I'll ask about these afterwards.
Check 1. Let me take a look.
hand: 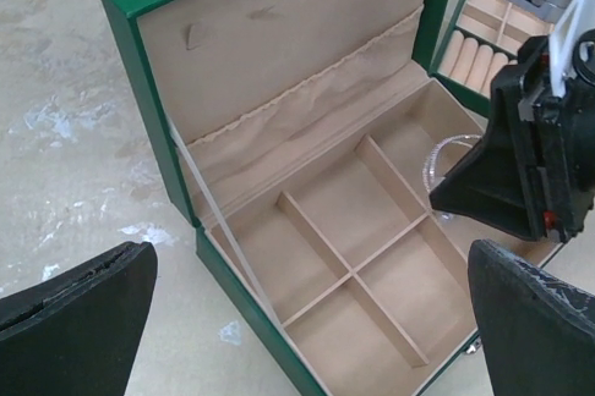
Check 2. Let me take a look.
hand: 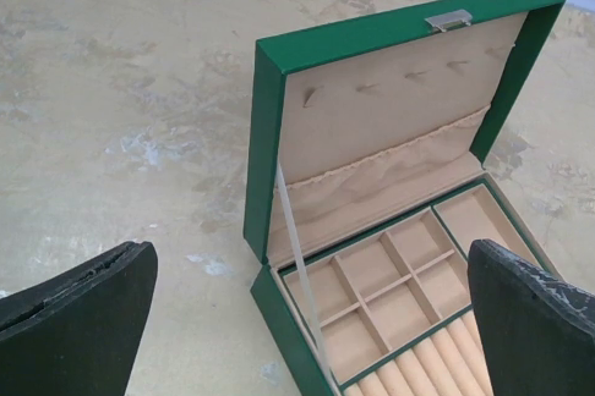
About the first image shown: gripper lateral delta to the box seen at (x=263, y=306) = left by 4 centimeters
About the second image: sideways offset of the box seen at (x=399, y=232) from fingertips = right by 6 centimeters
